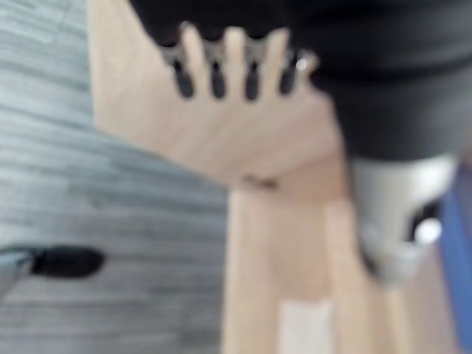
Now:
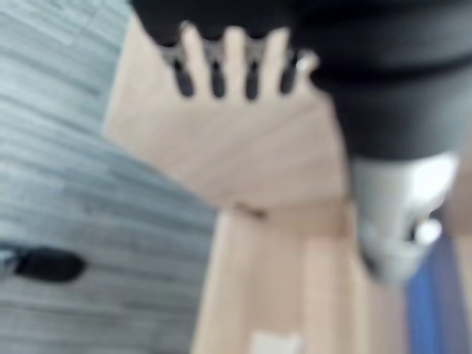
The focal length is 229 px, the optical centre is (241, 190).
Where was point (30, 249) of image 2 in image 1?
[46, 249]
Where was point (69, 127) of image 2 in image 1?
[63, 125]
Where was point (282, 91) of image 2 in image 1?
on the gripper
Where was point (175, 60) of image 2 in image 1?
on the gripper
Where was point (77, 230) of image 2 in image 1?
[90, 225]
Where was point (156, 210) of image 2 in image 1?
[164, 196]
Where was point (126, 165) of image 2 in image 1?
[126, 155]
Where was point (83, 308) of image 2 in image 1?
[109, 299]
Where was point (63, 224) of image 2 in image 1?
[75, 221]
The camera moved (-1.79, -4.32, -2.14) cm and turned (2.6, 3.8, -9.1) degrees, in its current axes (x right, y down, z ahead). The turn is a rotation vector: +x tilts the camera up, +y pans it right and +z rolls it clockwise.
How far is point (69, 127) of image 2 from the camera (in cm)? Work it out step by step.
Same point in image 1: (63, 125)
Lens distortion: small
With the camera's turn undone = (63, 125) rotated by (-2.6, -3.8, 9.1) degrees = (53, 103)
Disparity in y = 103 − 127 = -24 px
Pixels from centre = 103 − 190 = -87 px
Depth = (focal length × move down − pixels from centre × move ahead) / disparity = (229 × (-4.32) − (-87) × (-2.14)) / (-24) = (-989.28 − 186.18) / (-24) = -1175.46 / (-24) = 49.0 cm
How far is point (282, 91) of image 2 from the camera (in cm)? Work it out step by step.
Same point in image 1: it moves with the camera, so can't triangulate
Estimated depth ≈ 14.2 cm
